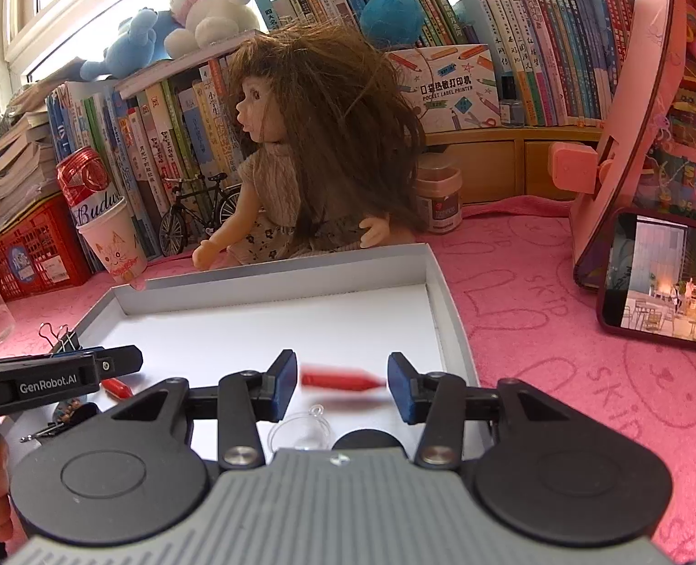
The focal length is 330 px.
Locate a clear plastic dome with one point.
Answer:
[304,430]

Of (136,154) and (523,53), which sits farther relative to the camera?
(136,154)

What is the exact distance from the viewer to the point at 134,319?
11.14 inches

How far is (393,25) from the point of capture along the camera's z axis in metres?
0.282

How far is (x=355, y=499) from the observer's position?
4.6 centimetres

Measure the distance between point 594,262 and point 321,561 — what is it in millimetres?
239

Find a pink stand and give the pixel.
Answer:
(618, 123)

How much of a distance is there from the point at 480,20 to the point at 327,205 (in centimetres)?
29.1

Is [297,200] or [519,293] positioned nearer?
[519,293]

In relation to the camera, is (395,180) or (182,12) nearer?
(395,180)

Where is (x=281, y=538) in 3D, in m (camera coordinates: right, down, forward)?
(-0.009, 0.037, 0.037)

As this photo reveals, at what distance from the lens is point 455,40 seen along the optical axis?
12.70 inches

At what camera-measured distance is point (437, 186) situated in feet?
0.987

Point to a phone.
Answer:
[654, 287]

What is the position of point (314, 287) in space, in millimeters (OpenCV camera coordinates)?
(-26, 4, 261)

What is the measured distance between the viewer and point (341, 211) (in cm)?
27.6

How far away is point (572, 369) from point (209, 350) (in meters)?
0.241

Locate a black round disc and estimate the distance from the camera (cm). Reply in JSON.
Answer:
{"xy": [368, 439], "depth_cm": 14.1}

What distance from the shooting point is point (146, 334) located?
259 millimetres

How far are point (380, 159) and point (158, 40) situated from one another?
0.421 m

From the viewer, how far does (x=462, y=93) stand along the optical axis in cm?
31.0
